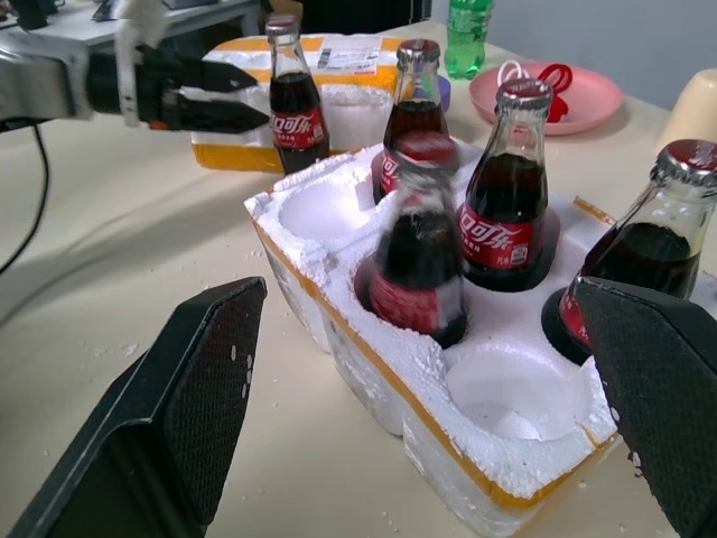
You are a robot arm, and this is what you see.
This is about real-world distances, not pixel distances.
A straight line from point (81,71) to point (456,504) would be 15.3 inches long.
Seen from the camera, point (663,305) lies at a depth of 2.9 inches.
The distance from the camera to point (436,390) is 8.0 inches.
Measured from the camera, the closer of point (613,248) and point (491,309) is point (613,248).
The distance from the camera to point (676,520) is 2.7 inches.
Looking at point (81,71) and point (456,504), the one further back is point (81,71).
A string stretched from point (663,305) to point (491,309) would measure 7.9 inches.
